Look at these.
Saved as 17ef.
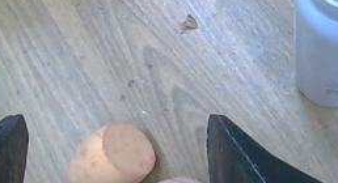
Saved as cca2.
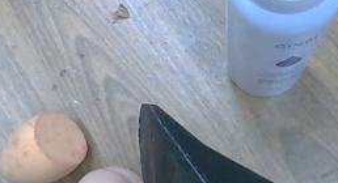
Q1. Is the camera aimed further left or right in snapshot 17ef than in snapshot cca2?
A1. left

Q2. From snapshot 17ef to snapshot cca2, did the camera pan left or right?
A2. right

